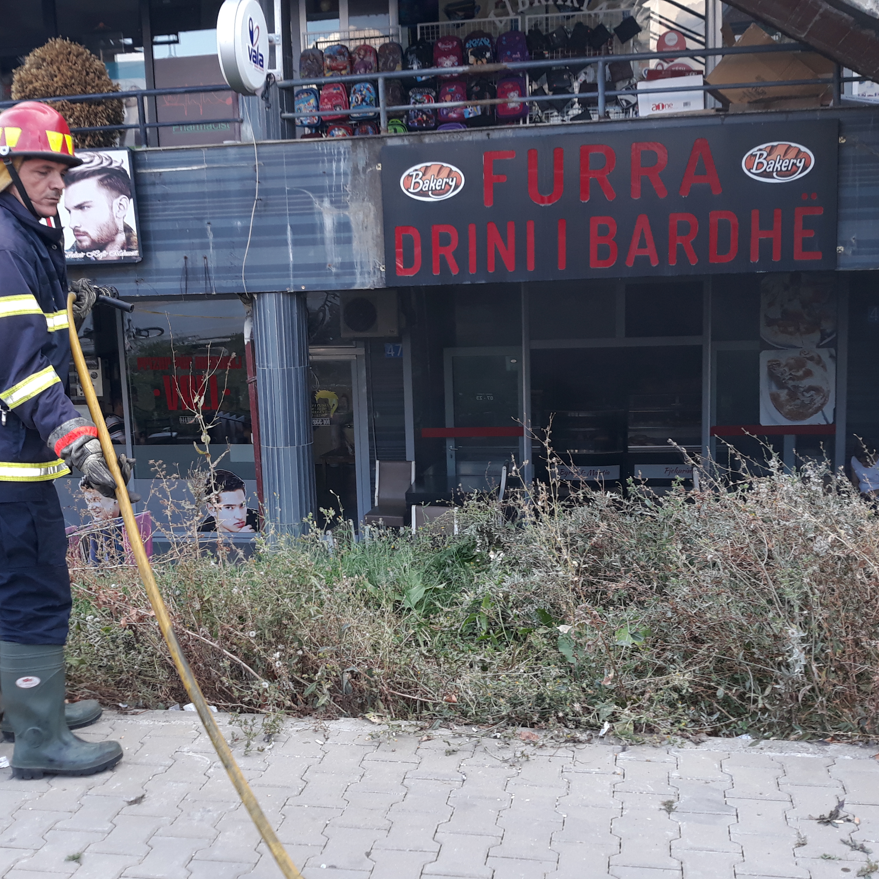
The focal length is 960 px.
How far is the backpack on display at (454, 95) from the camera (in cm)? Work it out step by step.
Edges: (453, 79), (451, 122)
True size ≈ 35.8 cm
Apparent size = √((453 - 451)² + (122 - 79)²) = 43 px
Distance from the camera = focal length · true size / apparent size = 960 · 35.8 / 43 = 799.3 cm
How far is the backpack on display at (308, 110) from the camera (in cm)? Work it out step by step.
Edges: (305, 86), (308, 129)
True size ≈ 35.8 cm
Apparent size = √((308 - 305)² + (129 - 86)²) = 43 px
Distance from the camera = focal length · true size / apparent size = 960 · 35.8 / 43 = 799.3 cm
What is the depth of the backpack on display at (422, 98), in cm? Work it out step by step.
Edges: (421, 86), (421, 130)
True size ≈ 37.0 cm
Apparent size = 130 - 86 = 44 px
Distance from the camera = focal length · true size / apparent size = 960 · 37.0 / 44 = 807.3 cm
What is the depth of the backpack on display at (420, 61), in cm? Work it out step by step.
Edges: (418, 40), (418, 86)
True size ≈ 40.6 cm
Apparent size = 86 - 40 = 46 px
Distance from the camera = focal length · true size / apparent size = 960 · 40.6 / 46 = 847.3 cm
